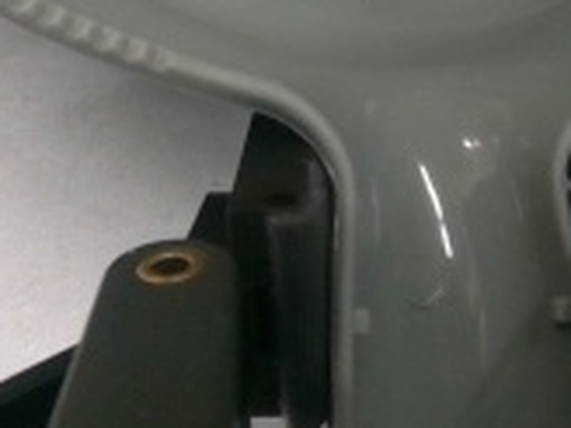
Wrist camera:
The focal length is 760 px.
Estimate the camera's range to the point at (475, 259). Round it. Approx. 8 centimetres.
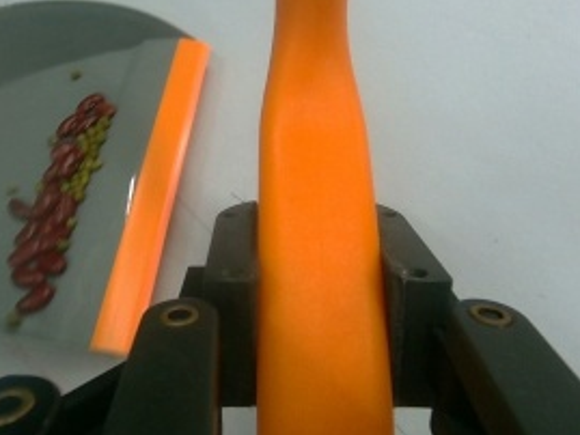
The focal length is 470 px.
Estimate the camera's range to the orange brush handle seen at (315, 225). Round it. Approx. 9 centimetres.
